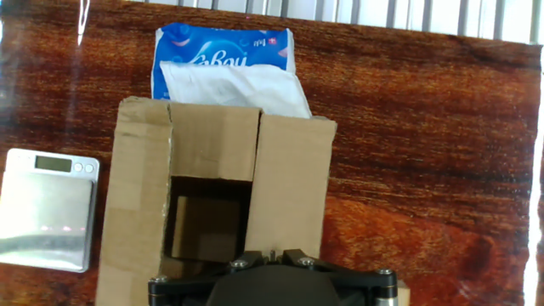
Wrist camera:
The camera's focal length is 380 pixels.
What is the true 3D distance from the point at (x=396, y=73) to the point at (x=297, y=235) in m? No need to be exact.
0.24
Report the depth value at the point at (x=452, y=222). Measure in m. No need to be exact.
0.43
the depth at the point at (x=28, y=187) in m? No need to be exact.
0.43
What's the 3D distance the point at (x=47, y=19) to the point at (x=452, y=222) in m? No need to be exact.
0.52
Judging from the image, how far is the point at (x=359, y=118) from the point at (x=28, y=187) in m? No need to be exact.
0.38
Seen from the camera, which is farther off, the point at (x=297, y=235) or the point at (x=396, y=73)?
point at (x=396, y=73)
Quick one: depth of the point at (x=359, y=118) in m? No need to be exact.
0.43
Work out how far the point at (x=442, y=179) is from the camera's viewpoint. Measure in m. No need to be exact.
0.43
